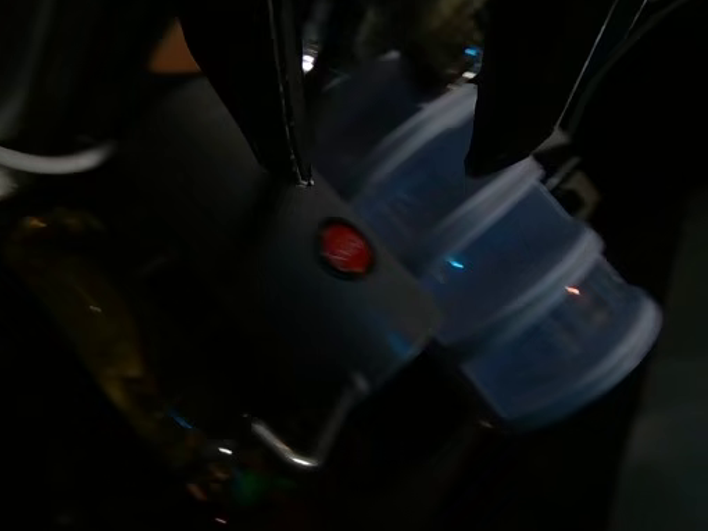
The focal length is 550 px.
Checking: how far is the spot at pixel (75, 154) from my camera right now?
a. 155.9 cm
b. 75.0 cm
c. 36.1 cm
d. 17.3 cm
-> c. 36.1 cm
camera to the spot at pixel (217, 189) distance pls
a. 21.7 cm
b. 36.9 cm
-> b. 36.9 cm
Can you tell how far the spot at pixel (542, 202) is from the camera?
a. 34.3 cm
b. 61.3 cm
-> b. 61.3 cm
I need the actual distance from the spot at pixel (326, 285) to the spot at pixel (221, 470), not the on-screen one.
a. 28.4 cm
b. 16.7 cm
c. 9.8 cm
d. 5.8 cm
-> b. 16.7 cm
